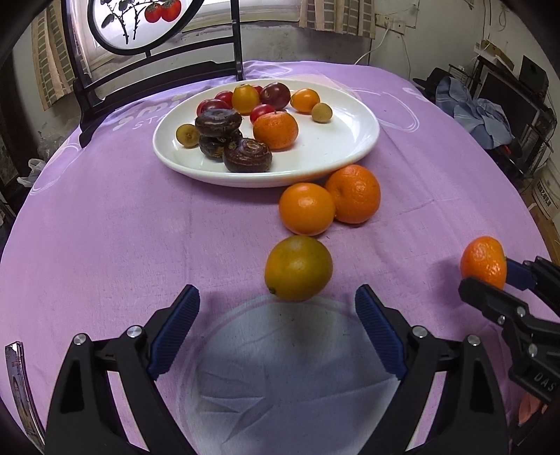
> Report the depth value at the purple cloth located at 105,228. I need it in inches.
6.4 in.
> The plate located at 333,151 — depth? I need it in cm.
20.5 cm.
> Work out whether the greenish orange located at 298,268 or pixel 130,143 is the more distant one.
Pixel 130,143.
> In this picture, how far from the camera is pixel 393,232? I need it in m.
0.160 m.
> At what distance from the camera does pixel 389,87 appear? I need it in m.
0.339 m.
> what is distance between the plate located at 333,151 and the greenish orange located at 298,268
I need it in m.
0.144 m.
